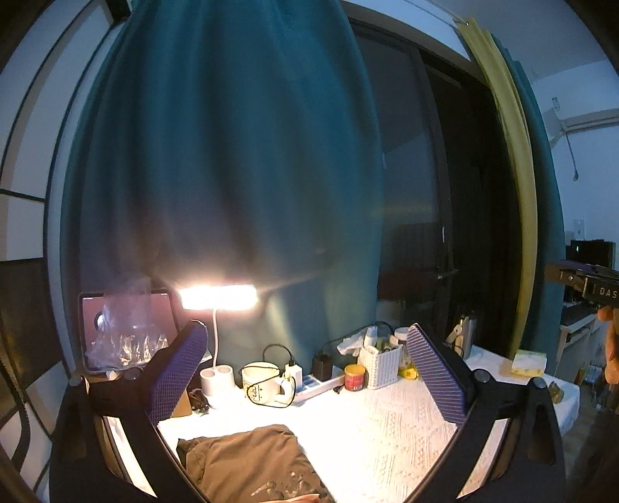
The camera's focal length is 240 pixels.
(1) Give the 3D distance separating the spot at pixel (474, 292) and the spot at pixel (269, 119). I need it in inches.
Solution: 41.0
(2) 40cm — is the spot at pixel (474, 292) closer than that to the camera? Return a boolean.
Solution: false
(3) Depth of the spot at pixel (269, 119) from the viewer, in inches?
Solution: 17.8
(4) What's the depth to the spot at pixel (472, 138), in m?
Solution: 0.862
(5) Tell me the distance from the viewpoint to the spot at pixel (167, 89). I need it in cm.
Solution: 41.0
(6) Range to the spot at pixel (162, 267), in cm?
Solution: 48.2
